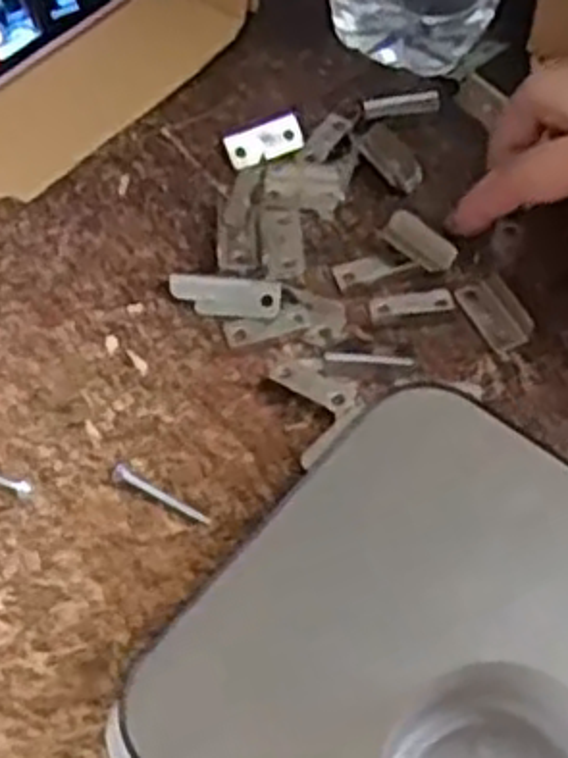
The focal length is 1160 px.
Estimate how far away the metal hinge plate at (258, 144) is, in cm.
43.7
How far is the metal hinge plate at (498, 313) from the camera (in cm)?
39.9
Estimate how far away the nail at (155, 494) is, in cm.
36.3
